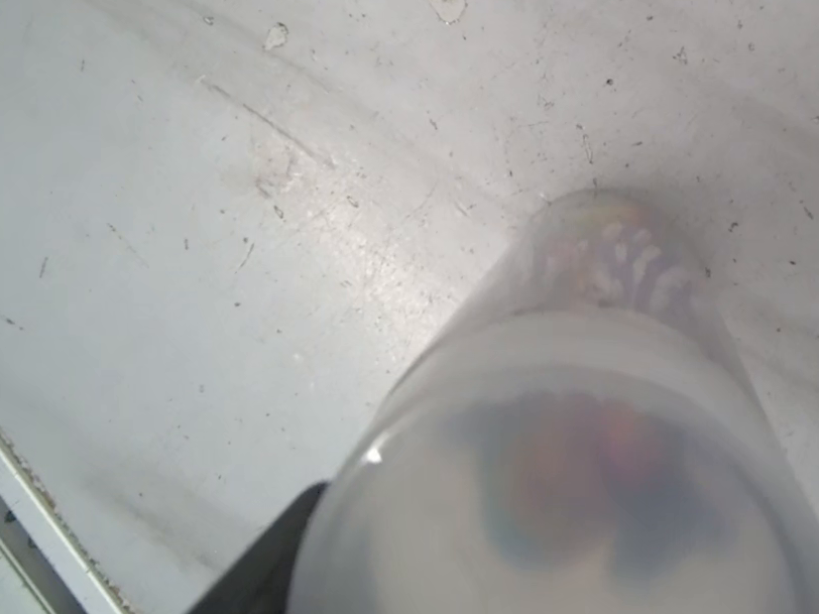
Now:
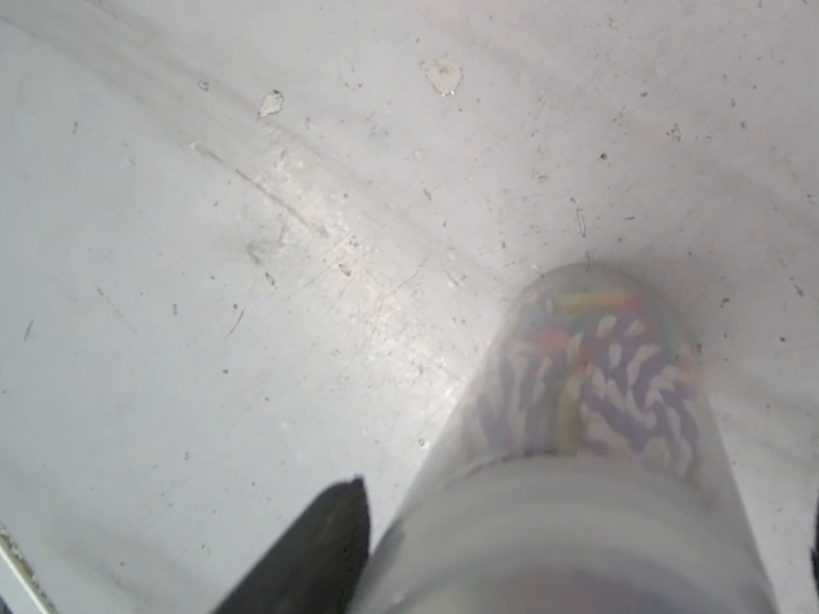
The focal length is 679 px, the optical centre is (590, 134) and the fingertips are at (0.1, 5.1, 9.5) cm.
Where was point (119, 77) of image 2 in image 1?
[124, 13]
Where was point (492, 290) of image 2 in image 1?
[500, 219]
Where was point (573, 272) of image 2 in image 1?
[580, 199]
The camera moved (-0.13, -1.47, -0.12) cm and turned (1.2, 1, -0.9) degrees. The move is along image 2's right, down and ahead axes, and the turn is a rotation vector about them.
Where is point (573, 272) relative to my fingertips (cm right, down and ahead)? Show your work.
Match in image 1: (580, 199)
Lens distortion: small, but non-square pixels can throw off triangulation
Depth ≈ 17.5 cm
Right of the camera ≈ -0.4 cm
Down from the camera ≈ 3.3 cm
From the fingertips = (right, down, depth) − fingertips = (-0.4, 3.3, 17.5) − (0.1, 5.1, 9.5) = (-0.5, -1.8, 8.0) cm
Would closing now pinch that exact spot? no
